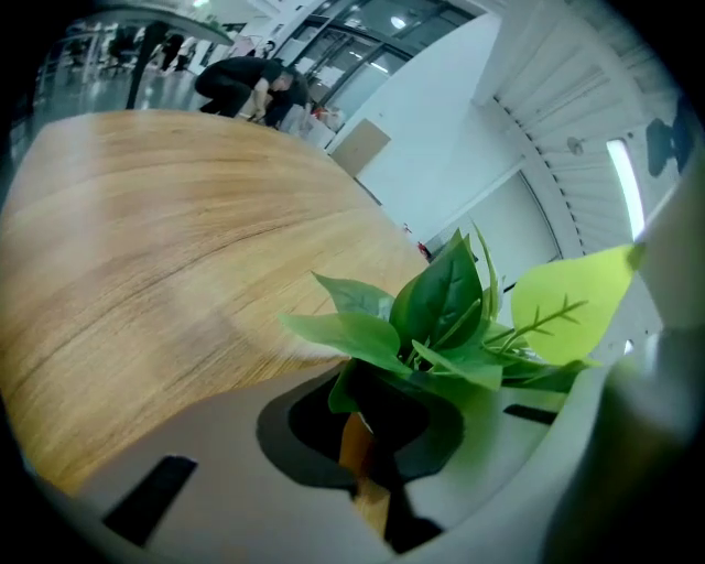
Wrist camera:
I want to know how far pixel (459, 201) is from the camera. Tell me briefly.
That's 2214 mm.
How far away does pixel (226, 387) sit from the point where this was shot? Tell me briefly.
It's 93 mm away.
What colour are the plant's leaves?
Green
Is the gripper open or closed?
Can't tell clearly from this view
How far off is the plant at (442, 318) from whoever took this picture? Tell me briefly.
Looks like 102 mm.
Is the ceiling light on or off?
On
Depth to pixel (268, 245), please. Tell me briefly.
That's 195 mm.
